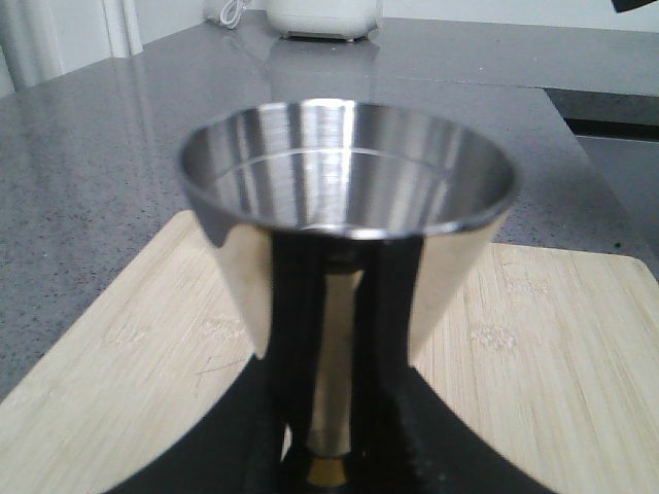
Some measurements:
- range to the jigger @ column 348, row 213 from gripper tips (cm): 4.0
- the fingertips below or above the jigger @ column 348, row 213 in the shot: below
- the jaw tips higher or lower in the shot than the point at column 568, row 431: higher
